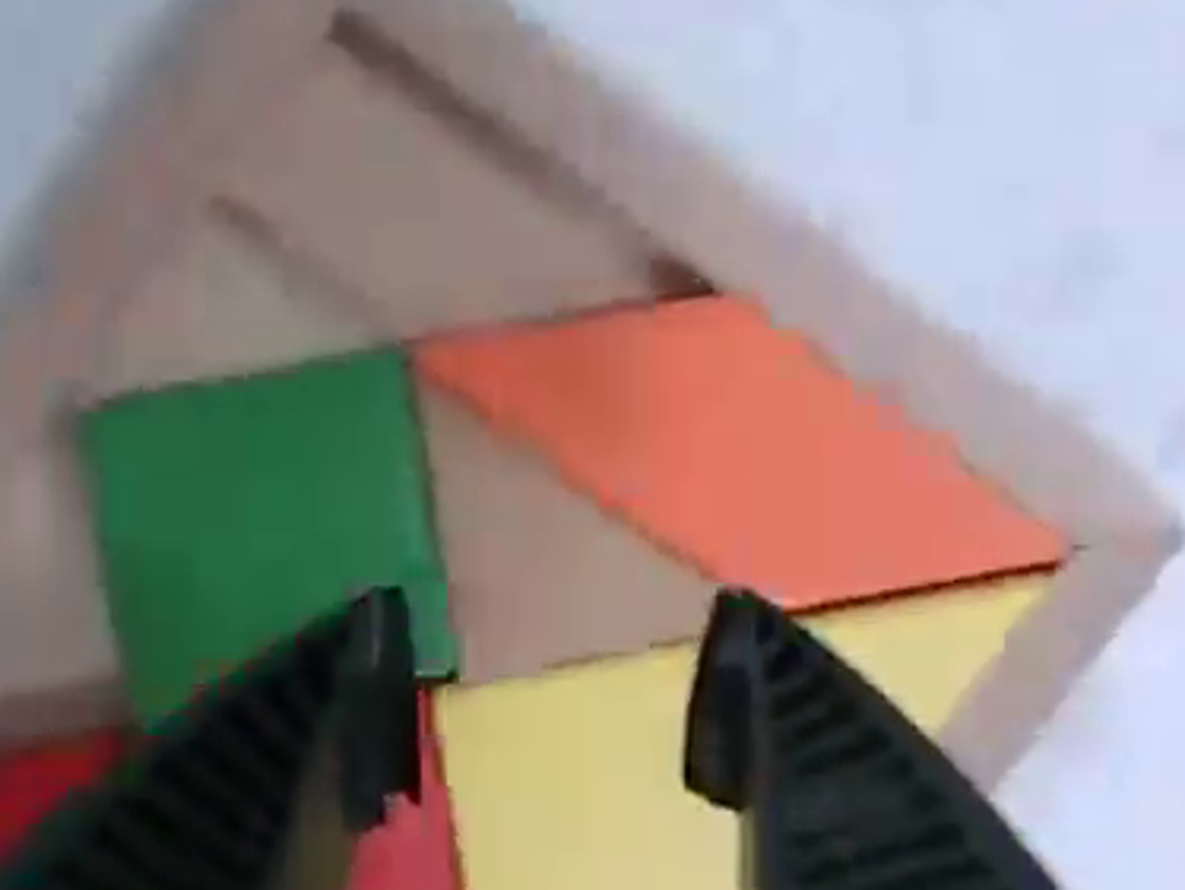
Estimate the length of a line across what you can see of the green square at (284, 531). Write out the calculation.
Real size ≈ 3.6 cm
Opposite edges: (98, 564), (429, 507)
Size in the image = √((429 - 98)² + (564 - 507)²) = 336 px
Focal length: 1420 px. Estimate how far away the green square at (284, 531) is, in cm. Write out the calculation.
Distance = focal length × real size / size in the image = 1420 × 3.6 / 336 = 15.2 cm
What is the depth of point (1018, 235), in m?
0.158
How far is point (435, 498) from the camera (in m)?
0.152
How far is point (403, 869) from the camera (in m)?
0.156
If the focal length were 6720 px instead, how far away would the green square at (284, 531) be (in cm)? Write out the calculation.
Distance = focal length × real size / size in the image = 6720 × 3.6 / 336 = 72.0 cm
